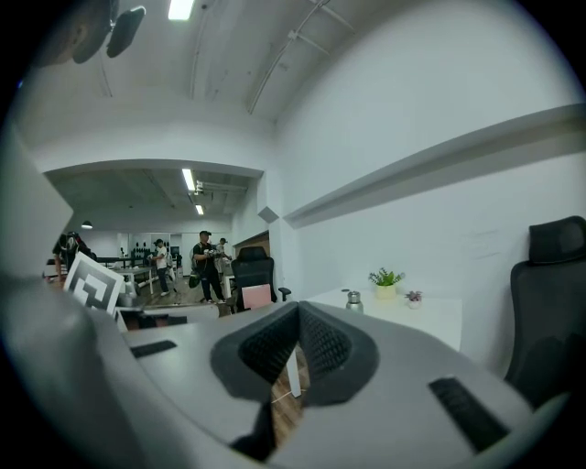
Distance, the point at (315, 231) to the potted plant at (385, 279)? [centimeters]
81.3 centimeters.
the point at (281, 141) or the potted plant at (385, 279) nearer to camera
The potted plant at (385, 279).
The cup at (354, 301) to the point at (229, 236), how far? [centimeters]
568.8 centimeters.
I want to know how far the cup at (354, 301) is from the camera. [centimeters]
49.7 centimeters.
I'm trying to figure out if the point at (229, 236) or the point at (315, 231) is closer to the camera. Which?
The point at (315, 231).
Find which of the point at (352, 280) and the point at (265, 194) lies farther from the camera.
The point at (265, 194).
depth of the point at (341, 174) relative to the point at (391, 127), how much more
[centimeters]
33.9 centimeters.
